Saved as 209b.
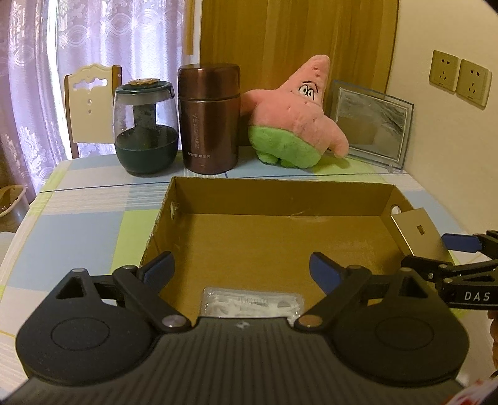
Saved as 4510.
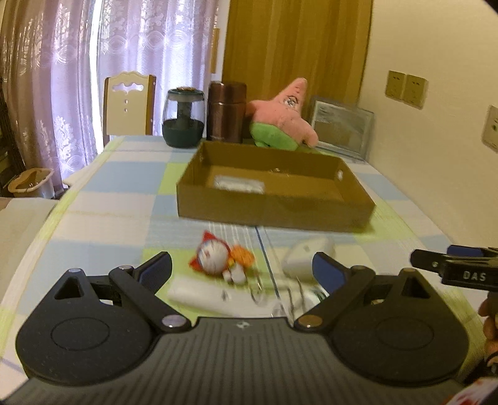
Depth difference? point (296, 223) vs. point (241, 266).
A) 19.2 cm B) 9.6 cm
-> B) 9.6 cm
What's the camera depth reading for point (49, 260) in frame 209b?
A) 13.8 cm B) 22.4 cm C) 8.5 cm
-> B) 22.4 cm
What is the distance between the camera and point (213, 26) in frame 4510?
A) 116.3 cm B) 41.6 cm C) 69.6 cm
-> A) 116.3 cm
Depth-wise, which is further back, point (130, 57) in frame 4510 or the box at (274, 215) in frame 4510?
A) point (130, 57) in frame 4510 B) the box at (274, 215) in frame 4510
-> A) point (130, 57) in frame 4510
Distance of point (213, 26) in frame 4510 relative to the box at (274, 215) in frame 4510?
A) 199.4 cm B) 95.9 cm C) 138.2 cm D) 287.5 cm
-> C) 138.2 cm
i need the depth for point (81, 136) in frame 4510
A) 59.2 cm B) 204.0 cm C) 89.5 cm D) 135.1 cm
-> D) 135.1 cm
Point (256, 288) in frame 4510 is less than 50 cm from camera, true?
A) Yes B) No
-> A) Yes
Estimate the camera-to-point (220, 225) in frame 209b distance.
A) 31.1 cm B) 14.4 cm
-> A) 31.1 cm
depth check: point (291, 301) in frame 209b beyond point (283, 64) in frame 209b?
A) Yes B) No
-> B) No
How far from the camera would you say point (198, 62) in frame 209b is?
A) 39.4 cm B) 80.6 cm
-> A) 39.4 cm
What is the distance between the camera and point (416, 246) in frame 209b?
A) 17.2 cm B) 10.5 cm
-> A) 17.2 cm
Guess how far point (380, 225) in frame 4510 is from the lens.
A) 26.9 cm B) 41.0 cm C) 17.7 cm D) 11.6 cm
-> B) 41.0 cm
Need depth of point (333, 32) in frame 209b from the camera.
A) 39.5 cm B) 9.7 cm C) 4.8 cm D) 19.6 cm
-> A) 39.5 cm
